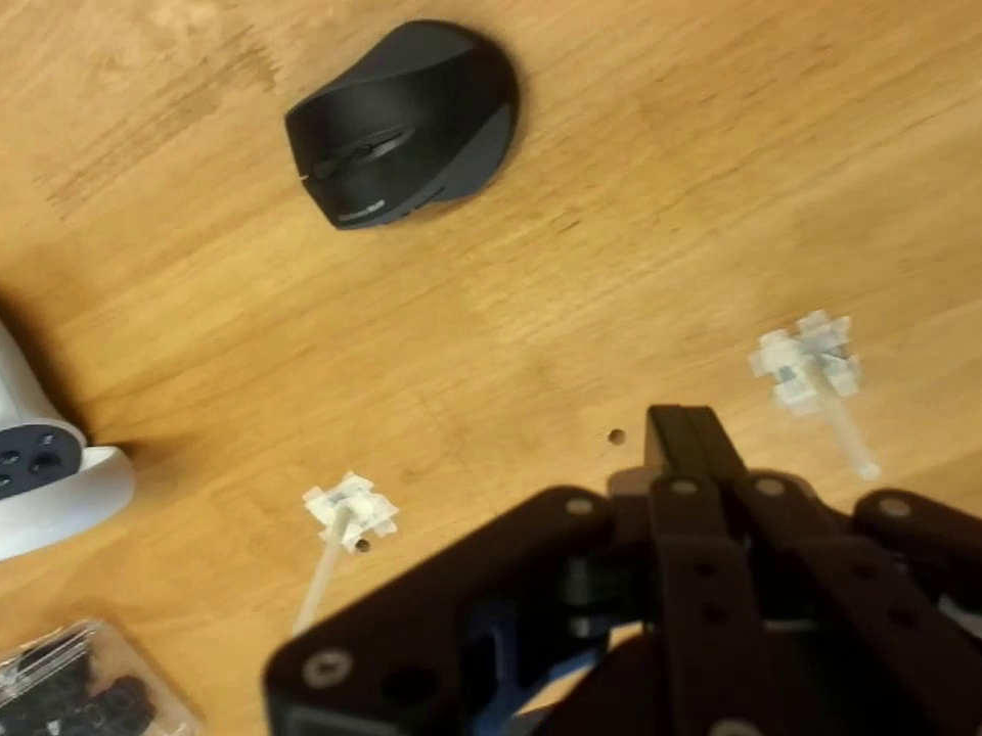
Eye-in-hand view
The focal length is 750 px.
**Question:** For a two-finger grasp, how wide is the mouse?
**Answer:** 6.9 cm

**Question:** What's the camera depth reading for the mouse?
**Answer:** 29.9 cm

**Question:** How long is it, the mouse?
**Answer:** 10.4 cm

